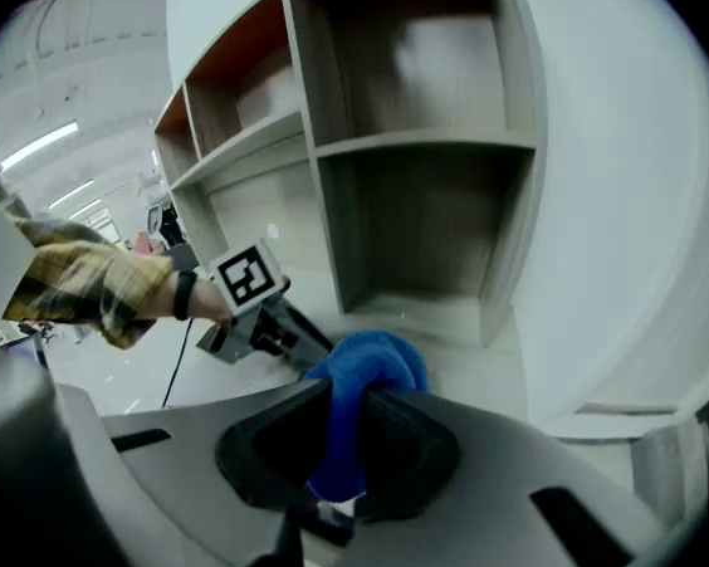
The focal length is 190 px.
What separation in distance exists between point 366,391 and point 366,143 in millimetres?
227

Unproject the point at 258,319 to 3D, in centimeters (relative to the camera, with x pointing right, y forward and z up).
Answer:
(-11.6, 21.2, -4.5)

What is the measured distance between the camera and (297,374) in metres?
0.263

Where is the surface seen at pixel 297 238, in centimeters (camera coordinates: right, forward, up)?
(-15.7, 49.7, 12.4)

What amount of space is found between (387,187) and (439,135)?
0.591ft

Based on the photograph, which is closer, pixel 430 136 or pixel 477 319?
pixel 430 136

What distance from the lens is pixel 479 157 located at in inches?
9.18

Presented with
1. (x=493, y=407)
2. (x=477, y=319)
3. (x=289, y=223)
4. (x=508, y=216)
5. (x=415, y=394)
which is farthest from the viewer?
(x=289, y=223)

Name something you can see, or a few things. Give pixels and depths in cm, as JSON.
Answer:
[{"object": "cloth", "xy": [365, 372], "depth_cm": 9.4}]

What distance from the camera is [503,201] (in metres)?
0.249

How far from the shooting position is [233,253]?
0.183 metres

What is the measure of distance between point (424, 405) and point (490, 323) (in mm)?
239

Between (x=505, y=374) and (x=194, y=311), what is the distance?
420mm

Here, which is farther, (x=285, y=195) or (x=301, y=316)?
(x=285, y=195)

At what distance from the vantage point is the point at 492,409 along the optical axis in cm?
18.5

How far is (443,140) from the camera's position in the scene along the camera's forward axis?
149mm

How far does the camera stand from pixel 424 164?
0.900 ft

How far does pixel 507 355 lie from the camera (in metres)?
0.240
